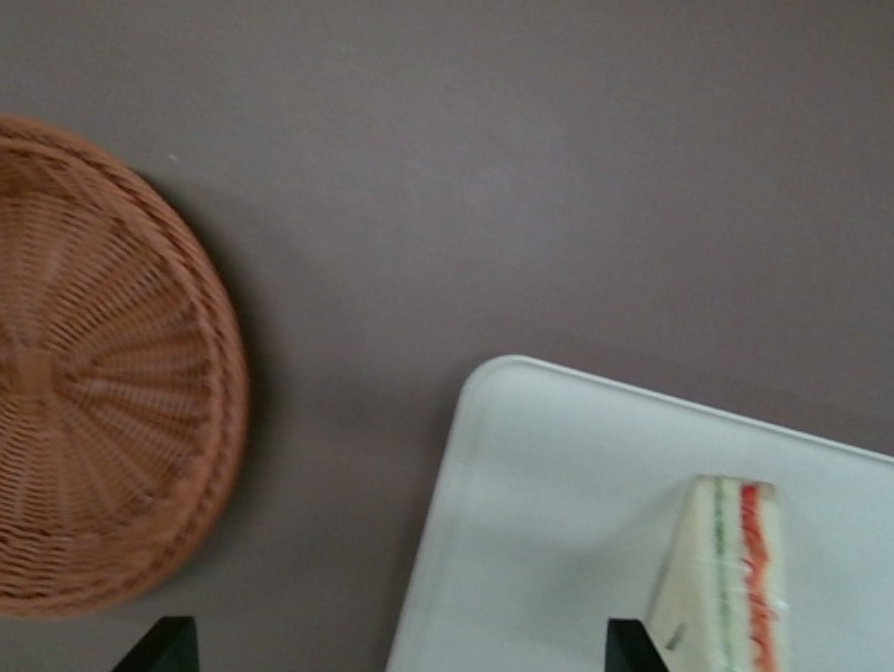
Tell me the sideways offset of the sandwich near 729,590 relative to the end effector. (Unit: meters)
Right 0.164 m.
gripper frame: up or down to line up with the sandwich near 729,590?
Down.
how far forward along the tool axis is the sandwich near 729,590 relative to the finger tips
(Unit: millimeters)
209 mm.
